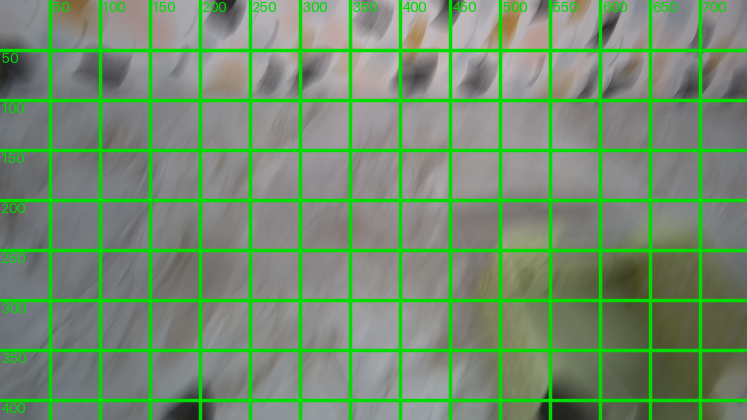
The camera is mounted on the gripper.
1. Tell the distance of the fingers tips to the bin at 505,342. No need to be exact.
216 mm
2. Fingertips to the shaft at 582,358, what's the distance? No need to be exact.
311 mm
